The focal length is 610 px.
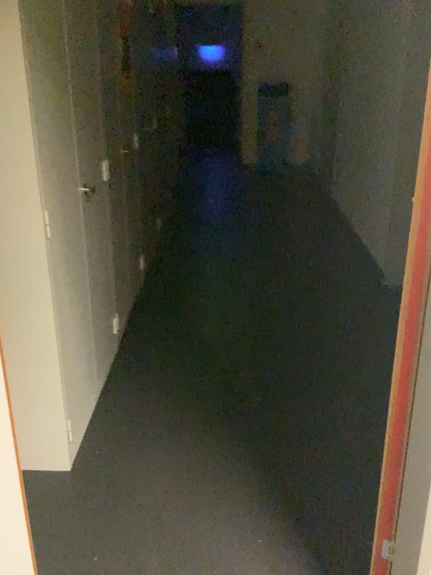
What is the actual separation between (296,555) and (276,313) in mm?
1911

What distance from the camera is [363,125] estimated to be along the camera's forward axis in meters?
4.48

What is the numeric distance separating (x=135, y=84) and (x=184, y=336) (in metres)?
1.65

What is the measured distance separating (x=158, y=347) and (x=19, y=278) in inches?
53.1

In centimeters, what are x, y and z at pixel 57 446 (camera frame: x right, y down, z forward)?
(-60, 60, 230)

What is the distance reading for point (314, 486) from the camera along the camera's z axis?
87.5 inches

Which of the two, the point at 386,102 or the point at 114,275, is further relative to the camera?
the point at 386,102

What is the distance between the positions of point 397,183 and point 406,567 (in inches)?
114

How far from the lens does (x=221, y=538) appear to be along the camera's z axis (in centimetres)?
198

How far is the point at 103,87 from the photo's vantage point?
3.04 meters

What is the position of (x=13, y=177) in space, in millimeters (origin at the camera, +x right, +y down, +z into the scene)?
(-630, -343, 1914)

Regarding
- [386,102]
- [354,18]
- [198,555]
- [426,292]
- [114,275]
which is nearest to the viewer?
[426,292]

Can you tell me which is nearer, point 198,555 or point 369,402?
point 198,555

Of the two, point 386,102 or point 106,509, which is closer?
point 106,509

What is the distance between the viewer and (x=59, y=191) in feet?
7.28

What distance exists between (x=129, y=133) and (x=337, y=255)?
1.88 meters

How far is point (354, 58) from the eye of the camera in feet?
15.2

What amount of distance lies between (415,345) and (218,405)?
5.01 feet

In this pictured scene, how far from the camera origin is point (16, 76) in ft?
5.91

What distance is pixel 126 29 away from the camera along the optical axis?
11.6 feet

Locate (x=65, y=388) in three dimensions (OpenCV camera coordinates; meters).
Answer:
(-0.56, 0.38, 2.30)

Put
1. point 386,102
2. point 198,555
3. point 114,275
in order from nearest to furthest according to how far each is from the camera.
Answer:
1. point 198,555
2. point 114,275
3. point 386,102

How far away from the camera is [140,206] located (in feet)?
13.3
